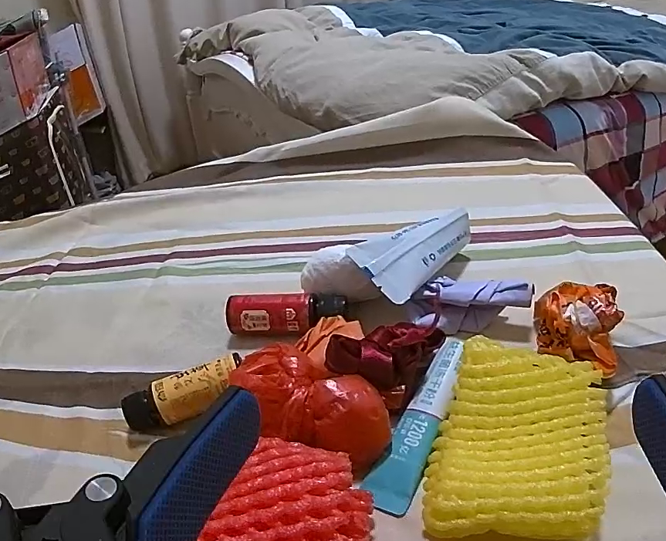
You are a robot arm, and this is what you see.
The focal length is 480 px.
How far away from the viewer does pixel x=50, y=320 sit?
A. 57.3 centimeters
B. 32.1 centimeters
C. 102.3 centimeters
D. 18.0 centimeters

B

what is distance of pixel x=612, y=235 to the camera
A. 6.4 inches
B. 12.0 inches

B

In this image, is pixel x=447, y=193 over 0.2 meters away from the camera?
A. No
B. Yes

B

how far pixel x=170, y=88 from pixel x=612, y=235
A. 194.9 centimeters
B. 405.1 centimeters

A

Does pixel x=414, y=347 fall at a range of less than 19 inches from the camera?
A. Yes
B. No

A

